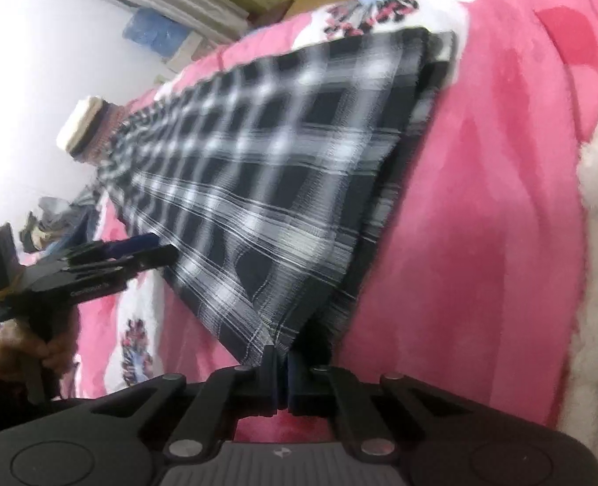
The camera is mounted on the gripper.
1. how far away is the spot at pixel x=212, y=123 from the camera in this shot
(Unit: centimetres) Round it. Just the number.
33
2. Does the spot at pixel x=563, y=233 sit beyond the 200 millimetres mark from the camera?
nope
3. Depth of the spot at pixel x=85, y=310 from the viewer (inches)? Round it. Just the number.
21
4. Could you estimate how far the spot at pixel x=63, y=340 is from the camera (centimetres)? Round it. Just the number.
23
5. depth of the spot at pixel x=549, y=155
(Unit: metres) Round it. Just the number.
0.09
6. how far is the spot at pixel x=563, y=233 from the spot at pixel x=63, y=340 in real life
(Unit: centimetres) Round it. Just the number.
35
